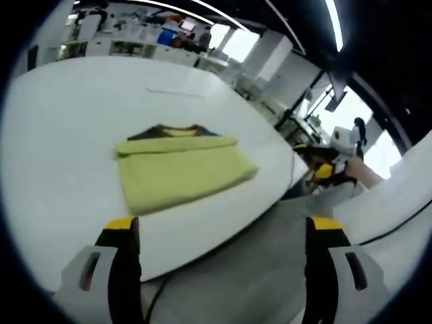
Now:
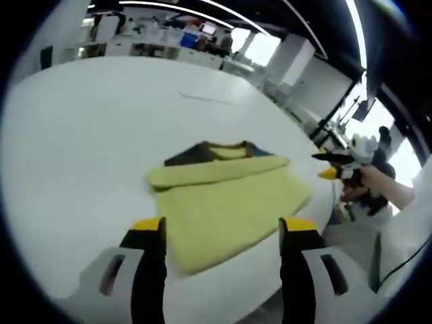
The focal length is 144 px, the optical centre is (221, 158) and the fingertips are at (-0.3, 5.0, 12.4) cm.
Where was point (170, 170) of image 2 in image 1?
[130, 143]
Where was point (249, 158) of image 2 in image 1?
[197, 137]
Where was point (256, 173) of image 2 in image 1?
[204, 148]
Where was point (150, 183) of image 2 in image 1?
[115, 151]
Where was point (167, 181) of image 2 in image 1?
[127, 150]
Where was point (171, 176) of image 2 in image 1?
[130, 147]
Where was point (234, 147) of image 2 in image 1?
[186, 129]
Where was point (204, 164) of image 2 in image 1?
[156, 139]
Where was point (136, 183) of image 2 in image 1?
[105, 153]
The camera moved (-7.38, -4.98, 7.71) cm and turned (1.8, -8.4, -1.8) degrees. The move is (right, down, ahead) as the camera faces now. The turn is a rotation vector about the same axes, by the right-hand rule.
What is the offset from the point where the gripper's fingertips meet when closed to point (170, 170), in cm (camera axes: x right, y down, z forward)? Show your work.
Match in image 1: (130, 143)
Lens distortion: too large to triangulate
Depth by eye ≈ 22.3 cm
Right of the camera ≈ -8.3 cm
Down from the camera ≈ 1.9 cm
From the fingertips = (right, down, depth) − fingertips = (-8.3, 1.9, 22.3) − (-0.3, 5.0, 12.4) = (-8.0, -3.1, 9.9) cm
Between the fingers? no
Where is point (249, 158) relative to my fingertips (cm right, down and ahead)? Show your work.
Match in image 1: (197, 137)
Lens distortion: small
Without the rotation = (197, 137) rotated by (-1.8, 8.4, 1.8) degrees = (219, 141)
Parallax in x = 219 − 249 = -30 px
Pixels from centre = 219 − 221 = -2 px
Depth = (focal length × move right − pixels from centre × move ahead) / parallax = (144 × (-7.38) − (-2) × 7.71) / (-30) = (-1062.72 − (-15.42)) / (-30) = -1047.3 / (-30) = 34.9 cm
Right of the camera = (x − centre x) × depth / focal length = (249 − 221) × 34.9 / 144 = 6.8 cm
Down from the camera = (y − centre y) × depth / focal length = (158 − 158) × 34.9 / 144 = 0.0 cm
From the fingertips = (right, down, depth) − fingertips = (6.8, 0.0, 34.9) − (-0.3, 5.0, 12.4) = (7.1, -5.0, 22.5) cm
Between the fingers? no
